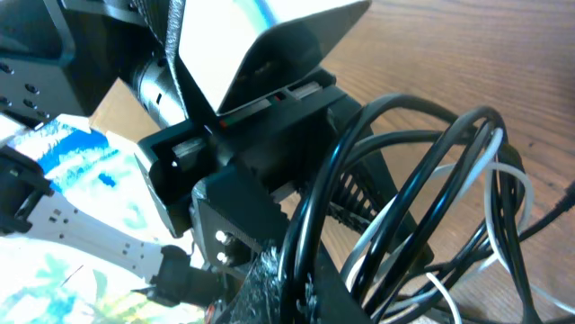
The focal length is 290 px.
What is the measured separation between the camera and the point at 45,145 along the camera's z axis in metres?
0.885

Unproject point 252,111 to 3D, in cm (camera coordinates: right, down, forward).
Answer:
(-1.4, -2.1, 12.5)

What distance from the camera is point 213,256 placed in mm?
123

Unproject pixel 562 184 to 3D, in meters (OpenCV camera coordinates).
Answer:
(0.227, 0.019, 0.237)

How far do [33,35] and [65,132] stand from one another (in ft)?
3.031

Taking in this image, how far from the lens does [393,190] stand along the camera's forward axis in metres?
0.130

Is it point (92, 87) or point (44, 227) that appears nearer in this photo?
point (92, 87)

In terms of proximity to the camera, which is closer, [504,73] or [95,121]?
[504,73]

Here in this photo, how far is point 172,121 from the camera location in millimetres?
145

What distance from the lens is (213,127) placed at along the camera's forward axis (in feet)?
0.380

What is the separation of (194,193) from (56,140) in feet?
3.409

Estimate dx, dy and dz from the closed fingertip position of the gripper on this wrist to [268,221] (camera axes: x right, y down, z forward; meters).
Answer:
(-0.006, -0.014, 0.006)

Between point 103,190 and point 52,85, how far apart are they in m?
0.988

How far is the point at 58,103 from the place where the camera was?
158 millimetres

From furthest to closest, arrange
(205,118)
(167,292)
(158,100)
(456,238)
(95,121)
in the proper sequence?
(95,121) → (167,292) → (456,238) → (158,100) → (205,118)

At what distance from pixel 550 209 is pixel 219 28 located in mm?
291

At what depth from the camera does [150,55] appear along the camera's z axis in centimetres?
16.3

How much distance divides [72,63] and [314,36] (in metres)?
0.133

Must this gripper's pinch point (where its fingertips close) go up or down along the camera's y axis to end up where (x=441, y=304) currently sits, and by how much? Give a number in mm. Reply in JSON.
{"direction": "down", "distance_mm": 95}

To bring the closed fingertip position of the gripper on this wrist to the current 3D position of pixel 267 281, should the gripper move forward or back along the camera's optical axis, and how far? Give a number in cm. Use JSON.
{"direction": "back", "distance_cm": 2.5}

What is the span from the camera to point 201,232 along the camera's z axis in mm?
111

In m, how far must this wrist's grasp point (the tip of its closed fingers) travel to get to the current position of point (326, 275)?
0.027

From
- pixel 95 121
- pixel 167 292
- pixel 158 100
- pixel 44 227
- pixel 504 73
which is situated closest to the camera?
pixel 158 100

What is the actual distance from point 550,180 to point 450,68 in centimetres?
19.5

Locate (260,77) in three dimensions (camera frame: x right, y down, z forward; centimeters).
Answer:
(-0.8, -2.7, 9.5)

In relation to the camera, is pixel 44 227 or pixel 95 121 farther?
pixel 95 121

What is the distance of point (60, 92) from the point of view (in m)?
0.153
